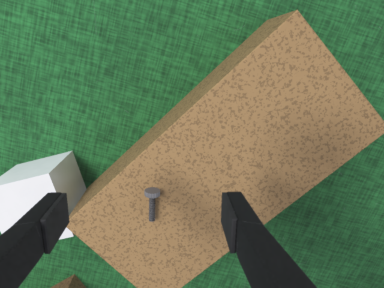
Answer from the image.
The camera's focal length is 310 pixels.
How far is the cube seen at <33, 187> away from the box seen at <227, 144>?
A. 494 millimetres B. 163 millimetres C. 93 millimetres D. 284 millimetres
B. 163 millimetres
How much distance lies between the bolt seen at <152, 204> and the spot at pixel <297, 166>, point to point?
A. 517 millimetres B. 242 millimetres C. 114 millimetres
C. 114 millimetres
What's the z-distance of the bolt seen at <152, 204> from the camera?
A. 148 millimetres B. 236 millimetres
B. 236 millimetres
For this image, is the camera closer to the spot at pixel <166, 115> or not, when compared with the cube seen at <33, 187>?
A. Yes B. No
B. No
